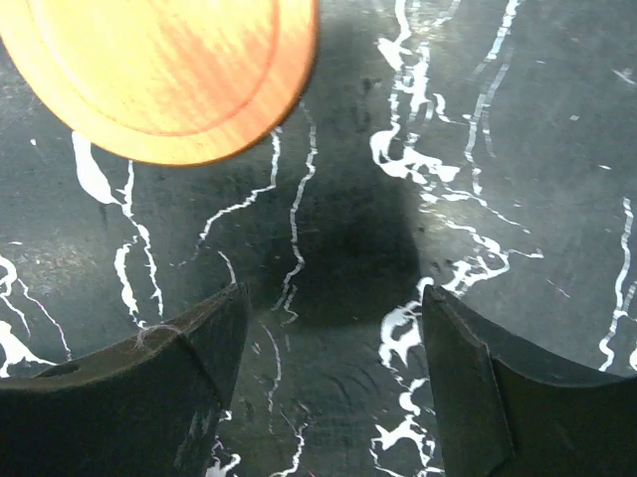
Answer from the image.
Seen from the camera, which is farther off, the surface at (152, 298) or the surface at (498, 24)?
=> Comparing how far the surface at (152, 298) and the surface at (498, 24) are from the camera, the farther is the surface at (152, 298).
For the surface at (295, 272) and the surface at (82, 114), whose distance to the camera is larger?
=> Of the surface at (295, 272) and the surface at (82, 114), the one with the larger depth is the surface at (295, 272).
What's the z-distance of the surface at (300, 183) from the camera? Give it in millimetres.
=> The distance from the camera to the surface at (300, 183) is 149 mm.
